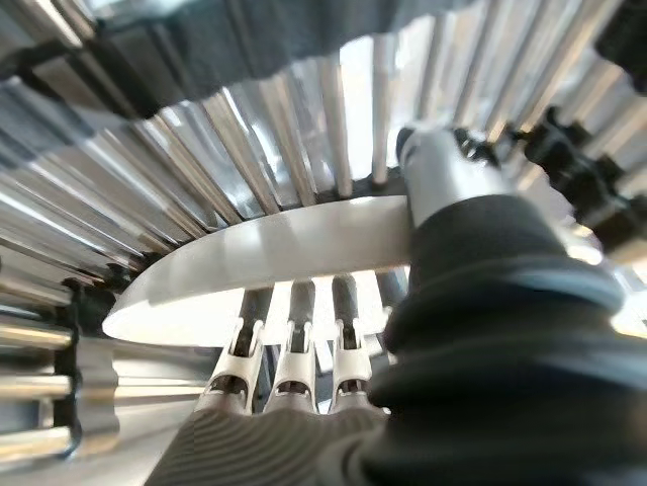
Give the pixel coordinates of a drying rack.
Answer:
[304,151]

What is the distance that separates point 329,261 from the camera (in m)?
0.10
